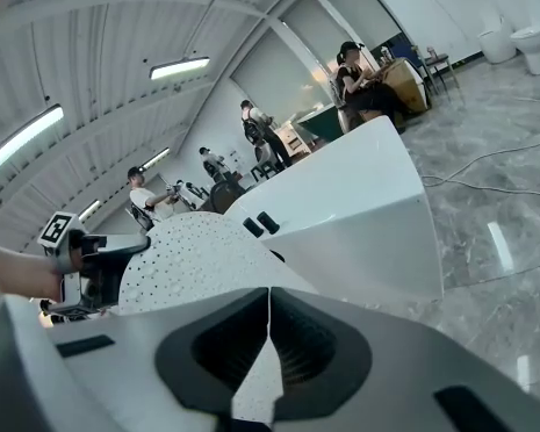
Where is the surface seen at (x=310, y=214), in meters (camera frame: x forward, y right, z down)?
(0.585, 0.138, -0.005)

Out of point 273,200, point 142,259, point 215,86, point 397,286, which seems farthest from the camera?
point 215,86

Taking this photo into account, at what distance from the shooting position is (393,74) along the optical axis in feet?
4.349

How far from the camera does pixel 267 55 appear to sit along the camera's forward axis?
282.2cm

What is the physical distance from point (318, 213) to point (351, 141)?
0.538 meters

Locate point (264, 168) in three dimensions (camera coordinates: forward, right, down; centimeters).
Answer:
(215.8, -7.5, -59.3)

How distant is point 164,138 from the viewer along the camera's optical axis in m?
4.300

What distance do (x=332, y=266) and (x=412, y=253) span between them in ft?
0.938

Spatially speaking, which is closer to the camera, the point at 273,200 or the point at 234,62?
the point at 273,200

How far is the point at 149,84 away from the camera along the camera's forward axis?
2179mm

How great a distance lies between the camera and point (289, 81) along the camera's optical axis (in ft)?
10.069

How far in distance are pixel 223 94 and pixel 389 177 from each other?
4658 millimetres

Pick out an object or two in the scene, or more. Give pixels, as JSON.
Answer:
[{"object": "mat", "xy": [259, 371]}, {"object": "sheet", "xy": [182, 254]}]

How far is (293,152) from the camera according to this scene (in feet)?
11.906

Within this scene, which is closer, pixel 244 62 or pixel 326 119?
pixel 326 119

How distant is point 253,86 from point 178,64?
1988 millimetres

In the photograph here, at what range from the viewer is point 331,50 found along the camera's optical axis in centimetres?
234.0

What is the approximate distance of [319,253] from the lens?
61.1cm
